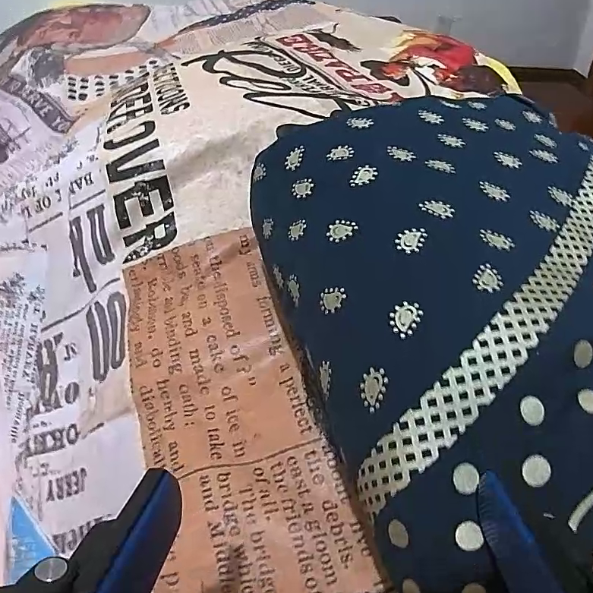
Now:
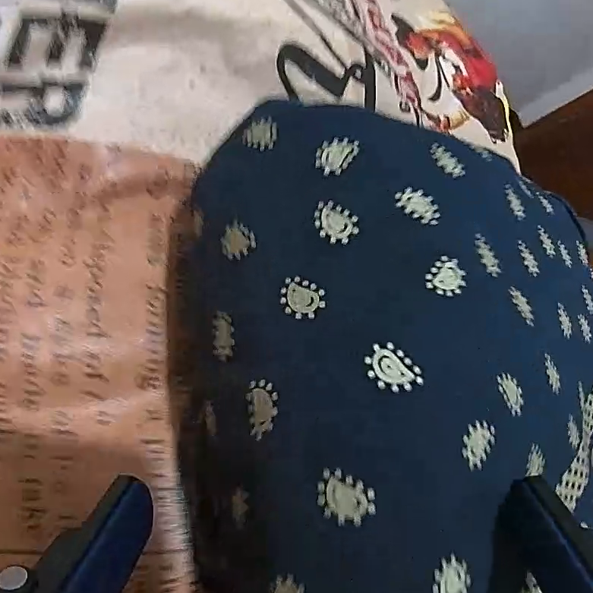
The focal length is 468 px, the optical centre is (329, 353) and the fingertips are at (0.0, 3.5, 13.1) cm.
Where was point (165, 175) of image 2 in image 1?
[245, 239]
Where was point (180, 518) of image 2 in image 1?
[313, 419]
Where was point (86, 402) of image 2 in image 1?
[239, 375]
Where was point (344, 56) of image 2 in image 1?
[321, 112]
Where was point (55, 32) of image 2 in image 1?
[138, 196]
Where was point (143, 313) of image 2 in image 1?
[260, 313]
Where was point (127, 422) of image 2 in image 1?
[267, 377]
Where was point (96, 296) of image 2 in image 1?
[227, 316]
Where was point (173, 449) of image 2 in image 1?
[300, 380]
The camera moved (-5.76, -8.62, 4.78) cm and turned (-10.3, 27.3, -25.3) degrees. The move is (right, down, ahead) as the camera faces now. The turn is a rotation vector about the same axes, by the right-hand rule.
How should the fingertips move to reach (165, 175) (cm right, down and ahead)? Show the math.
Match in image 1: (245, 239)
Lens distortion: large, but it has little effect on this depth
Corrected for the turn = (245, 239) rotated by (10.3, -27.3, 25.3) degrees = (65, 20)
Disparity in y = 20 − 175 = -155 px
Pixels from centre = 20 − 353 = -333 px
Depth = (focal length × move down − pixels from centre × move ahead) / disparity = (468 × (-8.62) − (-333) × 4.78) / (-155) = (-4034.16 − (-1591.74)) / (-155) = -2442.42 / (-155) = 15.8 cm
Right of the camera ≈ -6.1 cm
Down from the camera ≈ -6.6 cm
Offset = (right, down, depth) − fingertips = (-6.1, -6.6, 15.8) − (0.0, 3.5, 13.1) = (-6.1, -10.1, 2.7) cm
Between the fingers? no
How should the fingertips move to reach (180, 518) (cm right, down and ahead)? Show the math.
Match in image 1: (313, 419)
Lens distortion: large, but it has little effect on this depth
Corrected for the turn = (313, 419) rotated by (10.3, -27.3, 25.3) degrees = (63, 270)
Disparity in y = 270 − 518 = -248 px
Pixels from centre = 270 − 353 = -83 px
Depth = (focal length × move down − pixels from centre × move ahead) / disparity = (468 × (-8.62) − (-83) × 4.78) / (-248) = (-4034.16 − (-396.74)) / (-248) = -3637.42 / (-248) = 14.7 cm
Right of the camera ≈ -5.1 cm
Down from the camera ≈ 5.6 cm
Offset = (right, down, depth) − fingertips = (-5.1, 5.6, 14.7) − (0.0, 3.5, 13.1) = (-5.1, 2.1, 1.6) cm
Between the fingers? no
